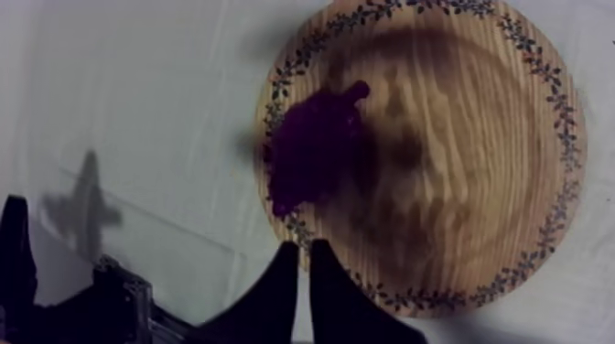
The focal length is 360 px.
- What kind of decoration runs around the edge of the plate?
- A dark leafy vine pattern
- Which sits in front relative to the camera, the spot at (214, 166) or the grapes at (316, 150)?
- the grapes at (316, 150)
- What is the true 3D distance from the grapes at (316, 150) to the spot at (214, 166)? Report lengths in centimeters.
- 13.3 cm
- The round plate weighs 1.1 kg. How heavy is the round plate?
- The round plate weighs 1.1 kg.
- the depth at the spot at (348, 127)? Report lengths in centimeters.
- 28.6 cm
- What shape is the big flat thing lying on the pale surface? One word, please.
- Round
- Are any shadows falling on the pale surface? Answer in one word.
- Yes
